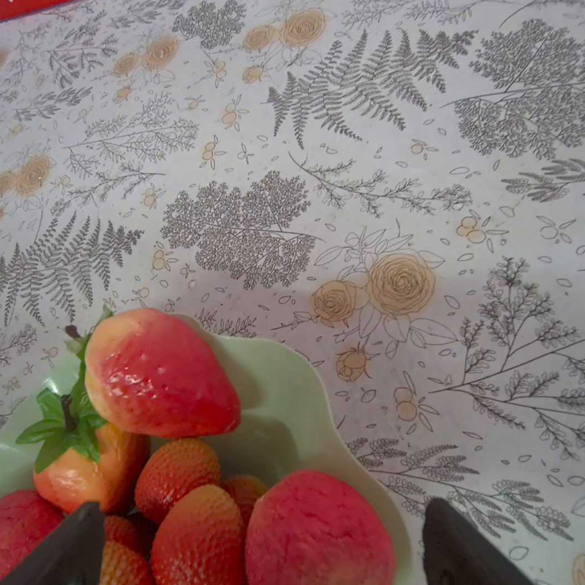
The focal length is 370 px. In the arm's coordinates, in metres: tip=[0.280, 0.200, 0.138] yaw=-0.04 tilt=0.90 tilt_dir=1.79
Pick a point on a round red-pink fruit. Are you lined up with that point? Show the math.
Round red-pink fruit: pixel (319, 556)
Going straight down, the gripper lands at: (297, 507)
Gap right in the picture ≈ 0.008 m
Gap up in the picture ≈ -0.014 m
Picture right, in the arm's axes = (cos(yaw), sin(yaw)) = (cos(-0.04), sin(-0.04)) = (0.999, -0.040)
Picture up, in the arm's axes = (-sin(yaw), cos(yaw)) = (0.040, 0.999)
Move = gap right · picture right + gap up · picture up = 0.008 · (0.999, -0.040) + (-0.014) · (0.040, 0.999) = (0.007, -0.014) m
New position = tip + move = (0.280, 0.200) + (0.007, -0.014) = (0.287, 0.186) m
Distance to move = √(0.007² + (-0.014)²) = 0.016 m
Lined up (within 0.02 m)? 0.016 < 0.02, so yes
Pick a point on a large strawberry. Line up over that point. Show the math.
Large strawberry: pixel (161, 373)
Going straight down, the gripper lands at: (297, 507)
Gap right in the picture ≈ -0.053 m
Gap up in the picture ≈ 0.047 m
Picture right, in the arm's axes = (cos(yaw), sin(yaw)) = (cos(-0.04), sin(-0.04)) = (0.999, -0.040)
Picture up, in the arm's axes = (-sin(yaw), cos(yaw)) = (0.040, 0.999)
Move = gap right · picture right + gap up · picture up = -0.053 · (0.999, -0.040) + 0.047 · (0.040, 0.999) = (-0.051, 0.049) m
New position = tip + move = (0.280, 0.200) + (-0.051, 0.049) = (0.229, 0.249) m
Distance to move = √((-0.051)² + 0.049²) = 0.071 m
Lined up already (within 0.02 m)? 0.071 ≥ 0.02, so no
